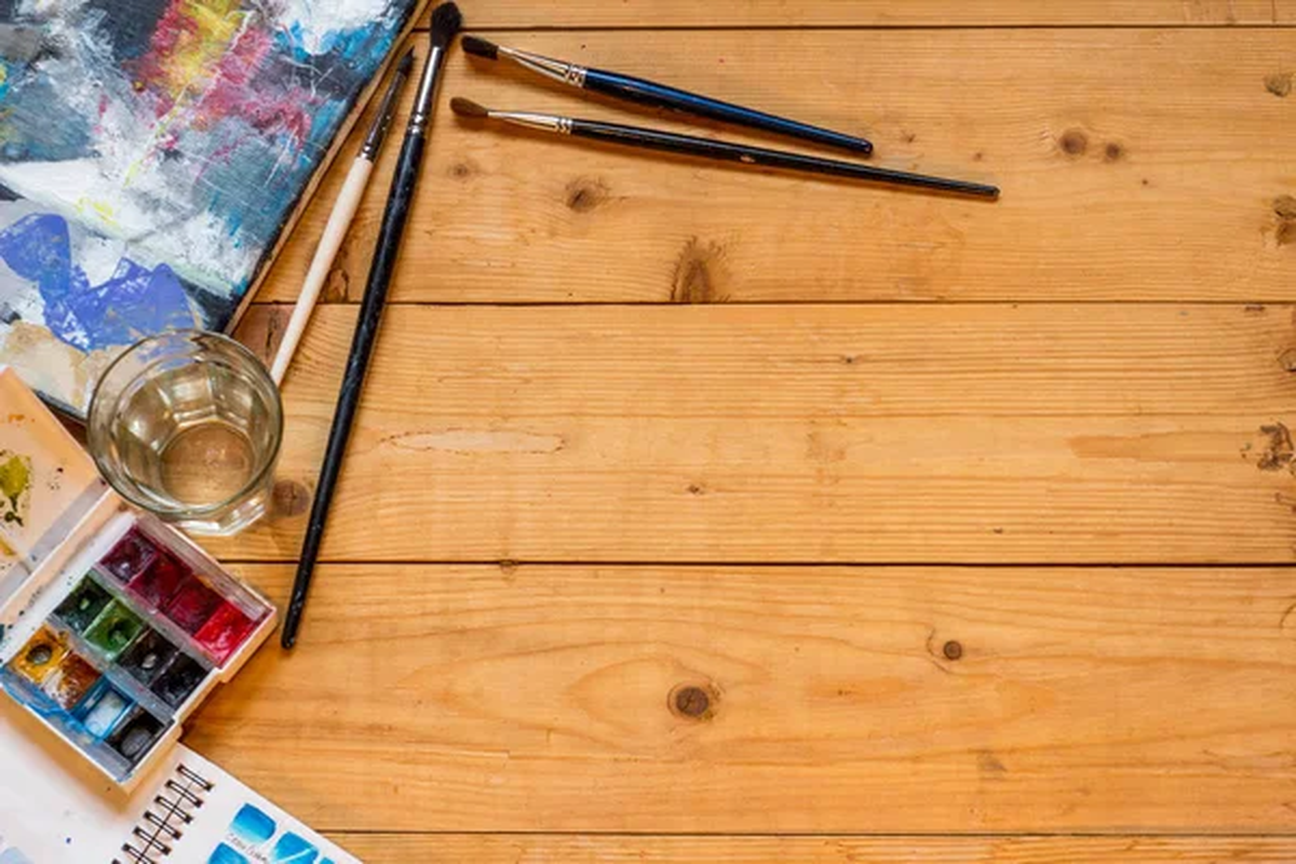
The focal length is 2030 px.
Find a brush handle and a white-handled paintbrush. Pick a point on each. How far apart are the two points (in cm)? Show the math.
Brush handle: pixel (355, 368), depth ≈ 72.8 cm
White-handled paintbrush: pixel (340, 221), depth ≈ 74.1 cm
Gap in the image plane ≈ 5.5 cm
Depth gap = 74.1 − 72.8 = 1.3 cm
Distance = √(gap in the image plane² + depth gap²) = √(5.5² + 1.3²) = 5.7 cm
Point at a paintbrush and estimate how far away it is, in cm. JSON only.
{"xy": [718, 150], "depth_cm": 75.3}
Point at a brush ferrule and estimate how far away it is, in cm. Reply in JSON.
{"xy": [383, 119], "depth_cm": 75.0}
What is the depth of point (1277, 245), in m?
0.754
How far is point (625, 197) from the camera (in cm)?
75.7
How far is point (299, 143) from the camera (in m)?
0.747
